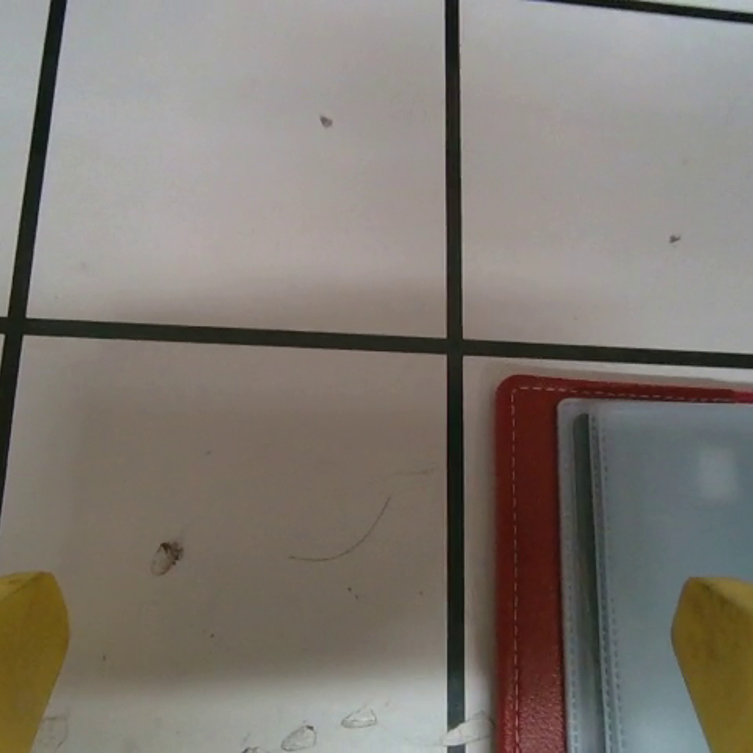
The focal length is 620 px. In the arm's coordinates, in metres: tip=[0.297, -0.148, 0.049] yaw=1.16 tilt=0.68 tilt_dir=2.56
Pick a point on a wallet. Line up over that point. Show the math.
Wallet: pixel (637, 487)
Going straight down, the gripper lands at: (341, 577)
Offset right in the image ≈ 0.069 m
Offset up in the image ≈ 0.019 m
Image right, in the arm's axes = (cos(yaw), sin(yaw)) = (cos(1.16), sin(1.16)) = (0.399, 0.917)
Image up, in the arm's axes = (-sin(yaw), cos(yaw)) = (-0.917, 0.399)
Move = offset right · image right + offset up · image up = 0.069 · (0.399, 0.917) + 0.019 · (-0.917, 0.399) = (0.010, 0.071) m
Goal = tip + move = (0.297, -0.148) + (0.010, 0.071) = (0.307, -0.077) m
Distance to move = √(0.010² + 0.071²) = 0.072 m
Lined up to begin with (within 0.02 m)? 0.072 ≥ 0.02, so no
